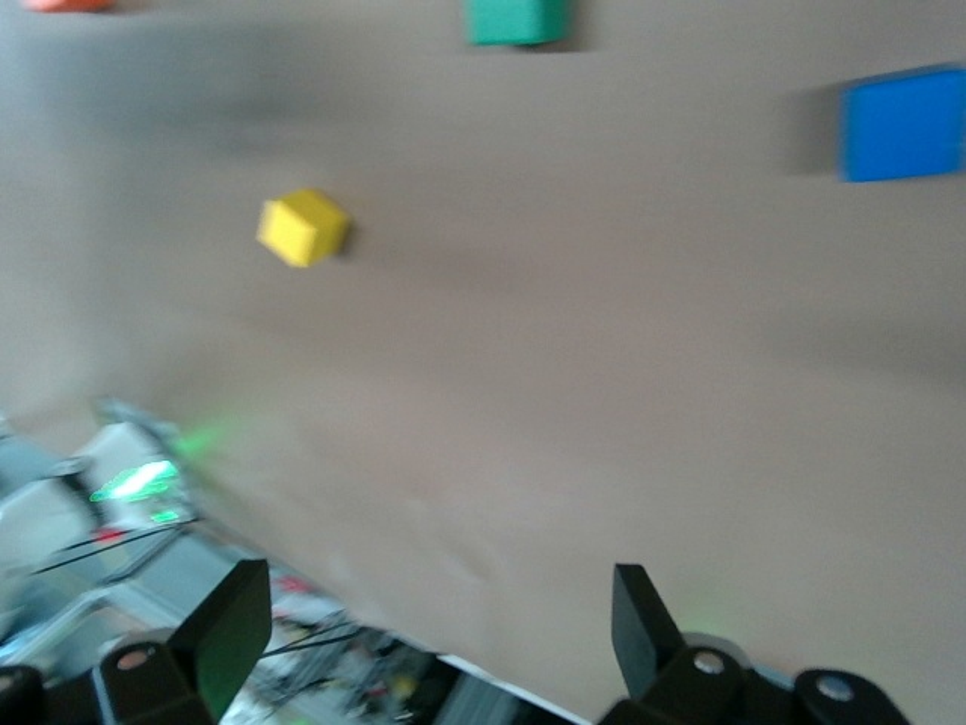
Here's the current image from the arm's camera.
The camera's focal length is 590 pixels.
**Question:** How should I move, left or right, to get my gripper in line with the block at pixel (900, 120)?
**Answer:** From the hand's current position, the block at pixel (900, 120) is to the right.

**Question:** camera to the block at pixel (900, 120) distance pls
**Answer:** From the lens, the block at pixel (900, 120) is about 0.295 m away.

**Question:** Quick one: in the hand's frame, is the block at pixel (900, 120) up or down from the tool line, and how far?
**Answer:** In the gripper's own frame, the vertical correction needed to align with the block at pixel (900, 120) is 0.168 m up.

